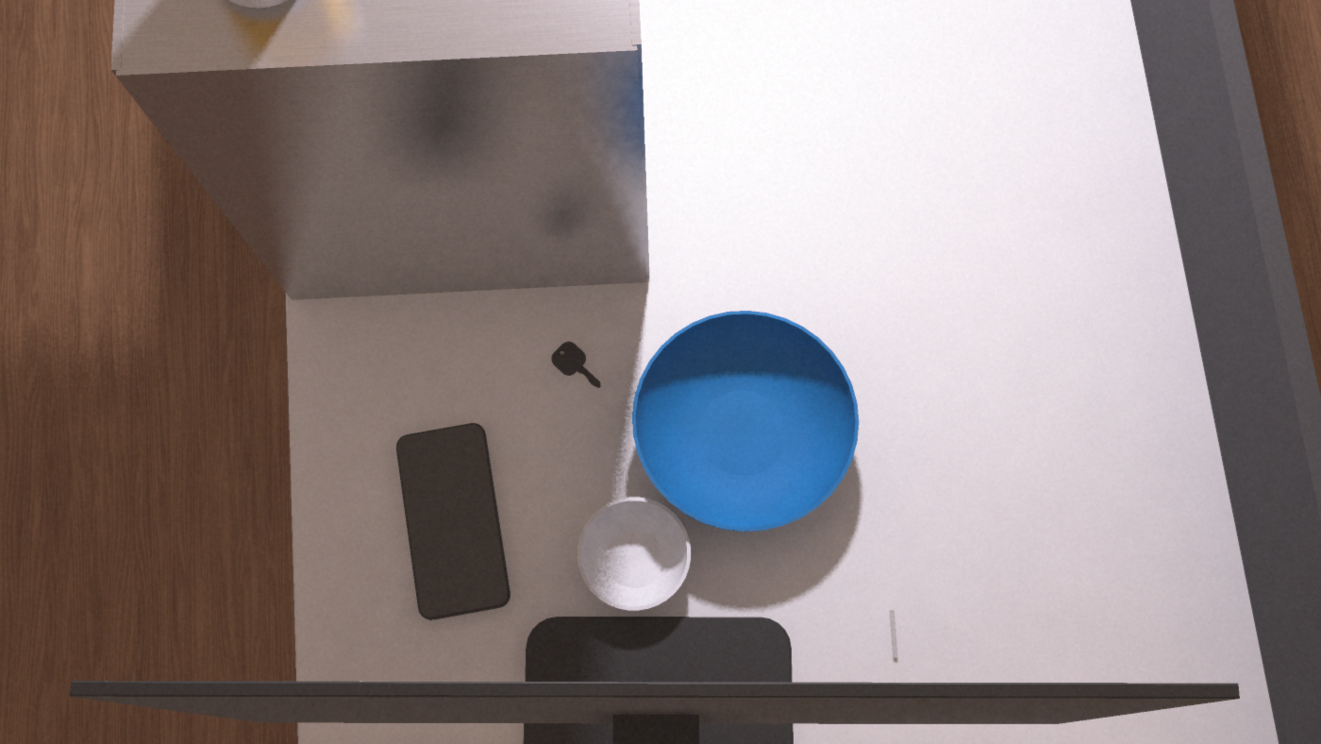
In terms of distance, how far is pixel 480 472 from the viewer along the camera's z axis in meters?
1.26

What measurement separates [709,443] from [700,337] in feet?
0.30

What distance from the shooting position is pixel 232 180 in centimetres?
105.2

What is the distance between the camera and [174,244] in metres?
1.98

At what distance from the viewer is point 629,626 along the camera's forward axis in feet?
4.01

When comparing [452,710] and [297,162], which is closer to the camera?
[452,710]

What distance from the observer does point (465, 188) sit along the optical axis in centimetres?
108.7

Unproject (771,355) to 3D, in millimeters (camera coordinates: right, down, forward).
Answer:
(96, -14, 1277)

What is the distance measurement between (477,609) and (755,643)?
23.2cm

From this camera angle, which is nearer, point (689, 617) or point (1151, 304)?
point (689, 617)

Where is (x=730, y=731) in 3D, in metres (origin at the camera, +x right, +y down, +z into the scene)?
(0.057, 0.292, 1.200)

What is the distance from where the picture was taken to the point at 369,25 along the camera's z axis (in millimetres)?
900

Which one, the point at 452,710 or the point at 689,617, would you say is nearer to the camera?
the point at 452,710

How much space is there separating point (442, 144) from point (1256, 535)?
73.1 cm

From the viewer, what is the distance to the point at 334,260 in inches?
47.97

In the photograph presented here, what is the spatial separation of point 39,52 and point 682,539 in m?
1.34

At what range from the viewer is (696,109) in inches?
53.47
